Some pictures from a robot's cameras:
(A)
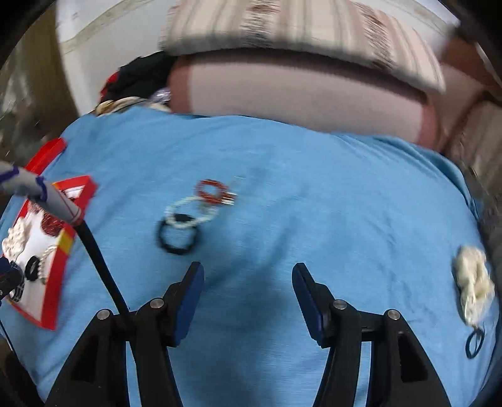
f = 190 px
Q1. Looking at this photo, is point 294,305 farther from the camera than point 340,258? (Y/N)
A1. N

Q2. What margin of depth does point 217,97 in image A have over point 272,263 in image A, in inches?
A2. 8.5

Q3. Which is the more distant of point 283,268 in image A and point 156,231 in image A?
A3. point 156,231 in image A

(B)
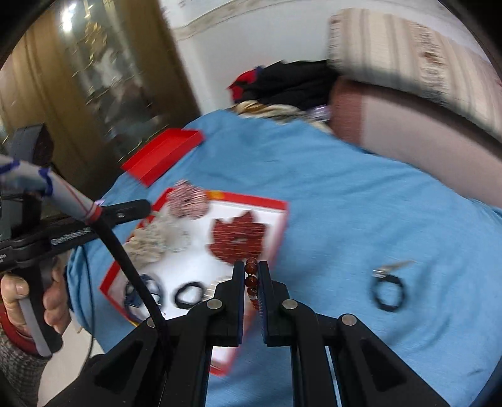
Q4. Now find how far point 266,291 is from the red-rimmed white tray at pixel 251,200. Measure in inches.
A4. 9.3

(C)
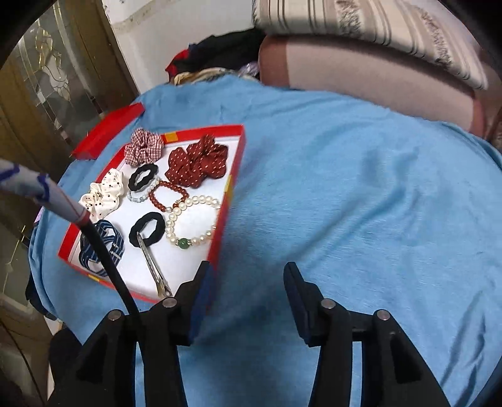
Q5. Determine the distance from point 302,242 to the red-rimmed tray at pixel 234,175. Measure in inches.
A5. 4.5

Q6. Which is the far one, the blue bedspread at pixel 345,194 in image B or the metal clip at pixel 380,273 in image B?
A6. blue bedspread

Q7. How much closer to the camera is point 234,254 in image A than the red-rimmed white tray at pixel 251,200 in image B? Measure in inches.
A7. 4.7

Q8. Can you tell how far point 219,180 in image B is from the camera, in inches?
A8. 16.0

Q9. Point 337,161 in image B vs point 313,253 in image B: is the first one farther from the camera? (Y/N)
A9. Y

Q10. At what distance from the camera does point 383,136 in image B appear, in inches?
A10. 14.0

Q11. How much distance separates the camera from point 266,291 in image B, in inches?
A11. 3.5

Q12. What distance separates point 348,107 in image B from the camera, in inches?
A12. 15.3

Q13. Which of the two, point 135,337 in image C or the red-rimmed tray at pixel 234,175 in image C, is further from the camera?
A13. red-rimmed tray at pixel 234,175 in image C

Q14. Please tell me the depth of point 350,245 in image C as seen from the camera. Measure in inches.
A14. 6.6

